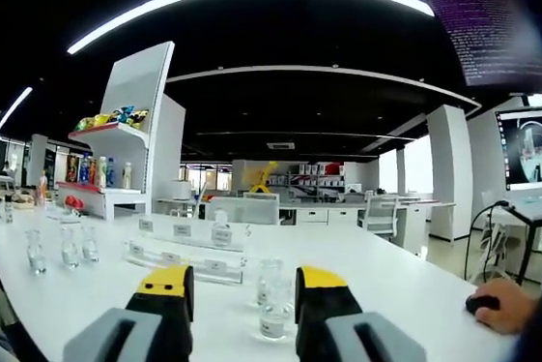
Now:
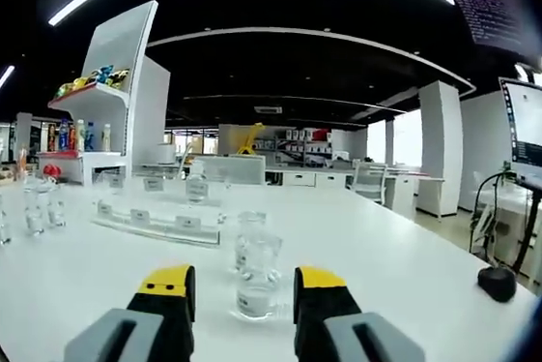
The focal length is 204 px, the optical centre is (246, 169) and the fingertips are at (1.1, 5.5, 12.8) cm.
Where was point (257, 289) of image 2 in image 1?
[275, 318]
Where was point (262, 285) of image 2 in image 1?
[279, 315]
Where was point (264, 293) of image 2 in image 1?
[280, 321]
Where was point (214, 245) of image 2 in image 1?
[238, 284]
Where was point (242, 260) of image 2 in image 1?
[263, 297]
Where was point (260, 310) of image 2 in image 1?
[277, 333]
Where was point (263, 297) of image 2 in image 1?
[279, 323]
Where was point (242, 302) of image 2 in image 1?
[264, 327]
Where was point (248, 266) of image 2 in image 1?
[269, 302]
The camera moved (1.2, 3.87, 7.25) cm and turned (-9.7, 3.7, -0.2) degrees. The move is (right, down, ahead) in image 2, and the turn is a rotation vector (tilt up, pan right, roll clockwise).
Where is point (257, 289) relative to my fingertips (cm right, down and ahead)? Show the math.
Match in image 1: (275, 318)
Lens distortion: too large to triangulate
Estimated depth ≈ 17.2 cm
Right of the camera ≈ 1.0 cm
Down from the camera ≈ 11.5 cm
From the fingertips = (right, down, depth) - fingertips = (1.0, 11.5, 17.2) - (1.1, 5.5, 12.8) = (-0.1, 6.0, 4.4) cm
Between the fingers? no
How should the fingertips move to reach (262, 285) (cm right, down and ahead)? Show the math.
Match in image 1: (279, 315)
Lens distortion: too large to triangulate
Estimated depth ≈ 17.4 cm
Right of the camera ≈ 1.5 cm
Down from the camera ≈ 11.1 cm
From the fingertips = (right, down, depth) - fingertips = (1.5, 11.1, 17.4) - (1.1, 5.5, 12.8) = (0.4, 5.6, 4.6) cm
Between the fingers? no
